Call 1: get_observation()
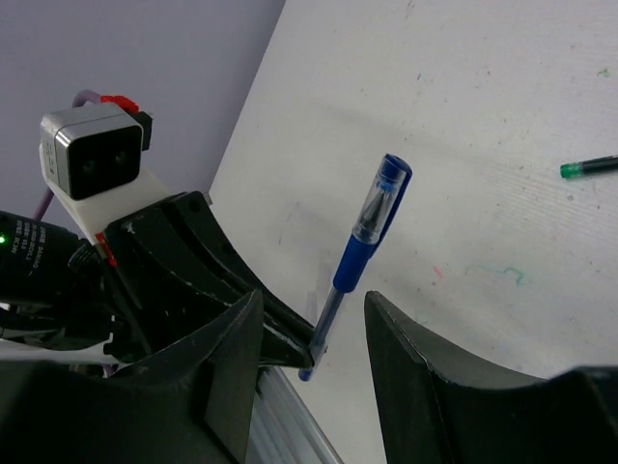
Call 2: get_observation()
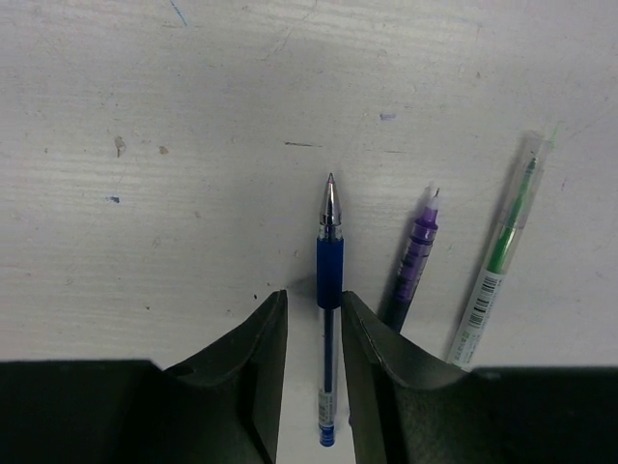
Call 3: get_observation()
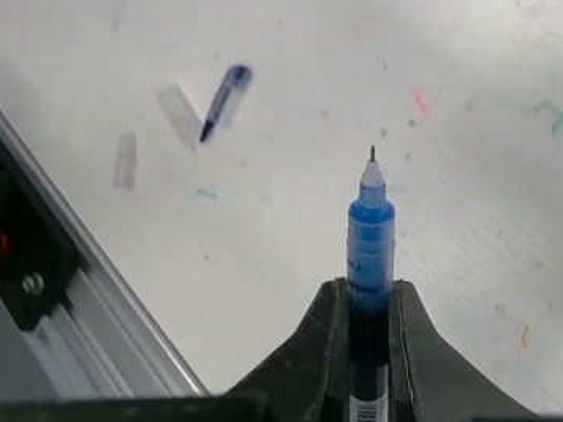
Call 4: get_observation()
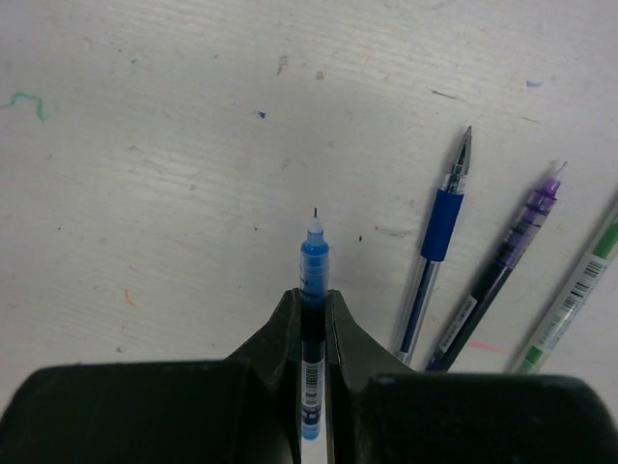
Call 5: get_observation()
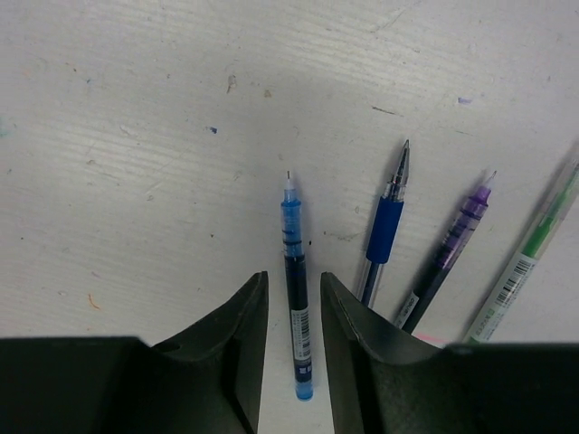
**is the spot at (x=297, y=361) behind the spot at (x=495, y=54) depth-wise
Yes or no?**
yes

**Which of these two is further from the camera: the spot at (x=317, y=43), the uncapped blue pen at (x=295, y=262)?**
Probably the uncapped blue pen at (x=295, y=262).

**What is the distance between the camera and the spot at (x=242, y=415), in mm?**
Close to 78 millimetres.

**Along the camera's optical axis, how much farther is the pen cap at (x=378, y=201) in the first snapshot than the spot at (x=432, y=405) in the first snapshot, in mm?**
The pen cap at (x=378, y=201) in the first snapshot is 73 millimetres farther back.

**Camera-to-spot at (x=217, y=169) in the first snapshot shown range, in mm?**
Somewhere near 725 millimetres.

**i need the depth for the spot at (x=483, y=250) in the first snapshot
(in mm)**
Depth: 290 millimetres.

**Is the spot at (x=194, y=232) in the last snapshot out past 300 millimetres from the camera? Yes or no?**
no

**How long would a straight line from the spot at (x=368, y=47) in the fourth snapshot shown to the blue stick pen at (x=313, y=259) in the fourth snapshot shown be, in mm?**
approx 84 millimetres

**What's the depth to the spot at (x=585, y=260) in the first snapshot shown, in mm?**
It's 238 millimetres away.

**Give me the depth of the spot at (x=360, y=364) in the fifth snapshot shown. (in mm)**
Roughly 61 millimetres.

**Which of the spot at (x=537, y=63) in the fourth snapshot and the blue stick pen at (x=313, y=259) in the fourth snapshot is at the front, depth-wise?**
the blue stick pen at (x=313, y=259) in the fourth snapshot

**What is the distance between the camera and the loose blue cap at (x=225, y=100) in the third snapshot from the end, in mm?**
Close to 361 millimetres.

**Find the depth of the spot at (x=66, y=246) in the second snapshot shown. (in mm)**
Estimated at 147 millimetres.

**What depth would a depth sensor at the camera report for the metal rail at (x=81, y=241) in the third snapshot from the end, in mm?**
Close to 429 millimetres.

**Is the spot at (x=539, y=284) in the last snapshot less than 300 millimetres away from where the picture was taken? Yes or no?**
yes

